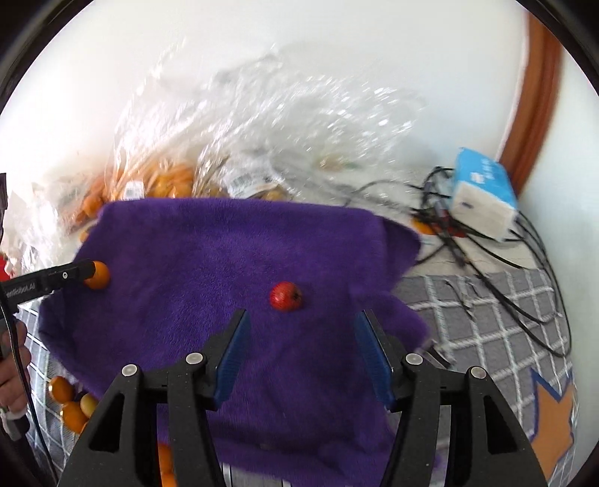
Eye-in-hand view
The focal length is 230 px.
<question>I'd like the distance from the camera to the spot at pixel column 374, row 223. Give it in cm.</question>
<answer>18.8 cm</answer>
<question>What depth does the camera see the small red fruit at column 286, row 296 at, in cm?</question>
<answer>16.3 cm</answer>
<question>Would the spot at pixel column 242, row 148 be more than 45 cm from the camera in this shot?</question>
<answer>no</answer>
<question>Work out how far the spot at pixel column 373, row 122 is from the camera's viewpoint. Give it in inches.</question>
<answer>8.3 in</answer>
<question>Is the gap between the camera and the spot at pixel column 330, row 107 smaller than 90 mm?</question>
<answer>no</answer>
